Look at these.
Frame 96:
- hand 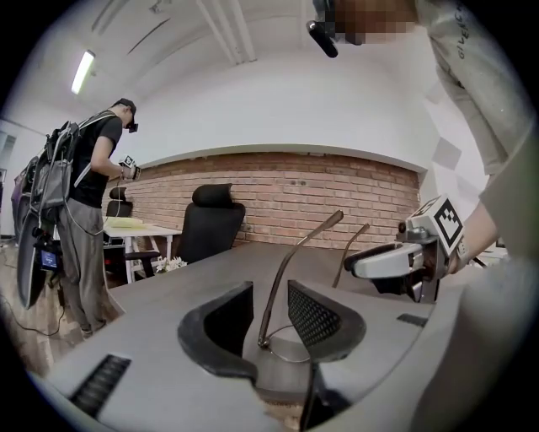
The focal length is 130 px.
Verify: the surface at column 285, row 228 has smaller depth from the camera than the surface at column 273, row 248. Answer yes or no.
No
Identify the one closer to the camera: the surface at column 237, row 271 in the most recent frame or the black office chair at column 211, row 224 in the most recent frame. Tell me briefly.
Looks like the surface at column 237, row 271 in the most recent frame.
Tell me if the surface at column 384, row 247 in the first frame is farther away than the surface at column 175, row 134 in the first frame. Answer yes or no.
No
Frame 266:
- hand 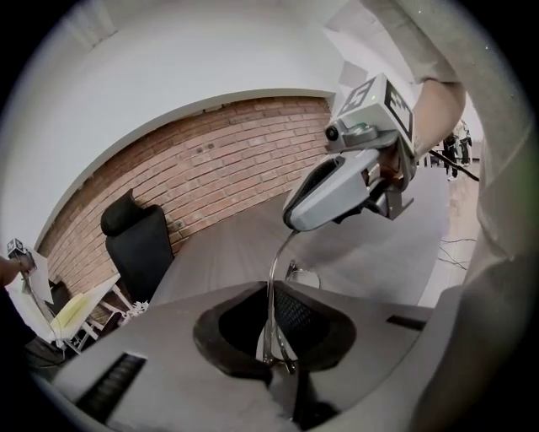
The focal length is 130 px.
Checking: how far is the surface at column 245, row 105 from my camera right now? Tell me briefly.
Maybe 27.0 inches.
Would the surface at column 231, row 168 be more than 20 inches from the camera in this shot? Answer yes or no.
Yes
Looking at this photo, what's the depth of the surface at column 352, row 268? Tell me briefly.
Around 6.6 inches.
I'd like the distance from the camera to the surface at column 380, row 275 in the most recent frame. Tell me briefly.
Maybe 5.2 inches.
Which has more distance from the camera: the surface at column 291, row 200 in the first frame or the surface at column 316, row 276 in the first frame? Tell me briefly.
The farther one is the surface at column 291, row 200 in the first frame.
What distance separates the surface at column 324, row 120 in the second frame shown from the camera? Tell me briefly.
I'd estimate 36.0 inches.
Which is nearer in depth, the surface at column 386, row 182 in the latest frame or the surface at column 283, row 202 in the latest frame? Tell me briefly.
the surface at column 386, row 182 in the latest frame
